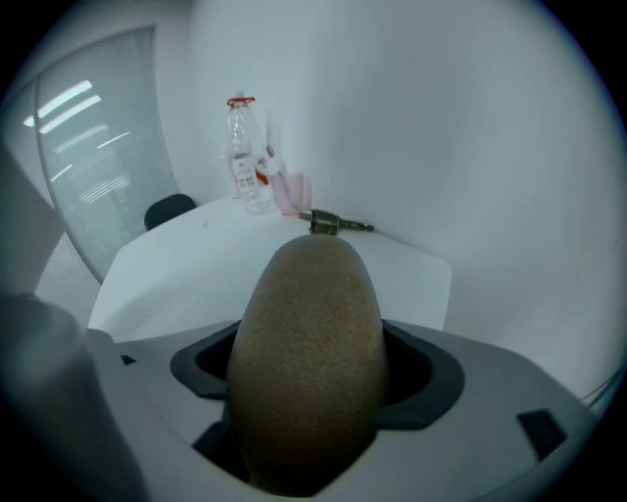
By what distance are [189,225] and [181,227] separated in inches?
1.44

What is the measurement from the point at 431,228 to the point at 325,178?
0.224m

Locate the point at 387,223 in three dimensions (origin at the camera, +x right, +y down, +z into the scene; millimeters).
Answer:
(135, -47, 253)

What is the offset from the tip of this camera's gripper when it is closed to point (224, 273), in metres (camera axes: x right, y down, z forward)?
(-0.149, -0.010, 0.128)

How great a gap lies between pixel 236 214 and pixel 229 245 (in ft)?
0.577

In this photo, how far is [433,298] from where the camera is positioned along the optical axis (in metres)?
0.162

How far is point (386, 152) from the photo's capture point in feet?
0.628

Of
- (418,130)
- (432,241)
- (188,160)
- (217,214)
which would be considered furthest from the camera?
(188,160)

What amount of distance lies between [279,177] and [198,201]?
126.3 centimetres

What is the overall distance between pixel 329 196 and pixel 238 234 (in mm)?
229

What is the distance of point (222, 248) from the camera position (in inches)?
11.47

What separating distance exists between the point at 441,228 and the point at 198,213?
72.2 centimetres

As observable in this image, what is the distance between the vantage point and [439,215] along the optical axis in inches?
7.15

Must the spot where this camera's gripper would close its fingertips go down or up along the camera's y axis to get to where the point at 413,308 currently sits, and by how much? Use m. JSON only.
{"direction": "down", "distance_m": 0.022}

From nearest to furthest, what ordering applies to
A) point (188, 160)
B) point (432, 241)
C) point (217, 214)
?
1. point (432, 241)
2. point (217, 214)
3. point (188, 160)

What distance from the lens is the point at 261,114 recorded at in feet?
0.998

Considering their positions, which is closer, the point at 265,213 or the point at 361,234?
the point at 361,234

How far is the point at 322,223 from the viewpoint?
0.291 metres

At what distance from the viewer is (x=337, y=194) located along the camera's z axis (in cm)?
29.9

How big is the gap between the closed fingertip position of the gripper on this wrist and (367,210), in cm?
23.3

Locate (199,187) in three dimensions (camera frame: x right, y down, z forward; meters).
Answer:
(-0.979, -0.521, 1.027)

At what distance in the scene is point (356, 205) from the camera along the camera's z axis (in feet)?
0.922

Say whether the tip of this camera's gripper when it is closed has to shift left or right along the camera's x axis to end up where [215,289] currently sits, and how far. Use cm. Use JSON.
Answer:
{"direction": "left", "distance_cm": 15.1}

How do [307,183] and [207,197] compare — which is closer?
[307,183]

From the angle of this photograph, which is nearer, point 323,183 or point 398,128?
point 398,128

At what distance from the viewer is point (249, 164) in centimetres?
30.6

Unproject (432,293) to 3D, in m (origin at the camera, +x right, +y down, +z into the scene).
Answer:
(0.164, 0.062, 0.168)
